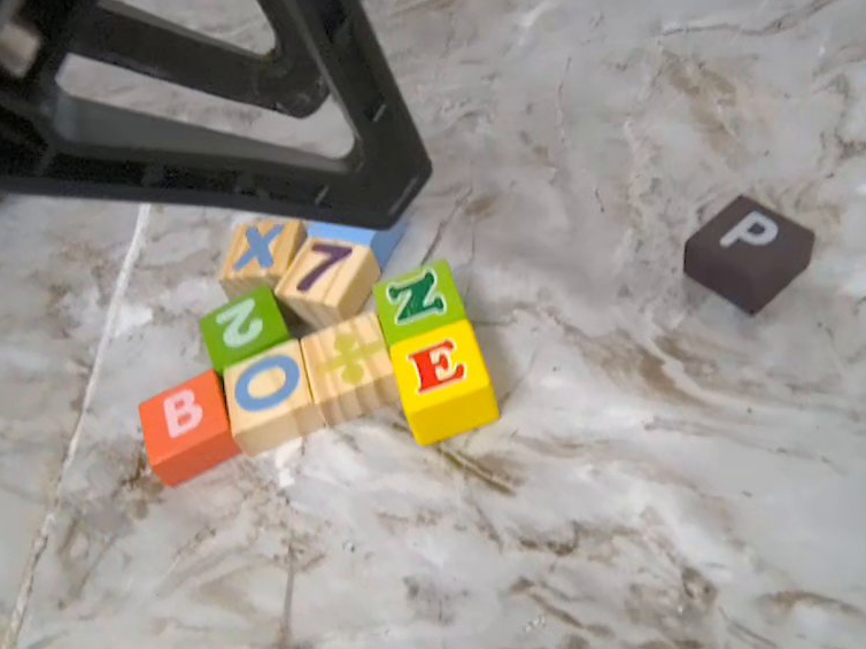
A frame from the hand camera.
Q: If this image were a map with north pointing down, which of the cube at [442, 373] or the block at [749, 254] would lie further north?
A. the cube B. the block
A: A
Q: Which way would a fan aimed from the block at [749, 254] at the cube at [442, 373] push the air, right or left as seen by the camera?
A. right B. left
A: B
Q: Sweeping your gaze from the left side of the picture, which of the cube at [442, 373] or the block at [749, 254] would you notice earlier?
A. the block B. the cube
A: B
